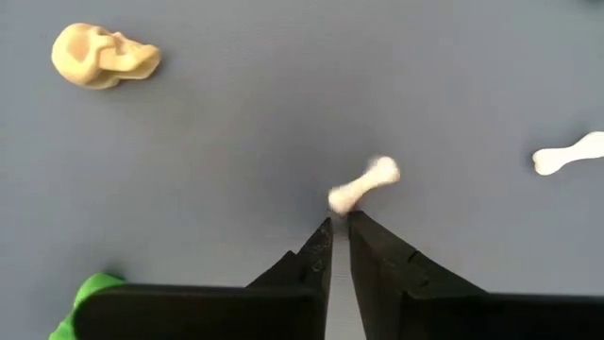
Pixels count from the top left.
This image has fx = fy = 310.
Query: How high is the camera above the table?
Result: 9.8 centimeters
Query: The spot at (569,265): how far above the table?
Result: 0.0 centimeters
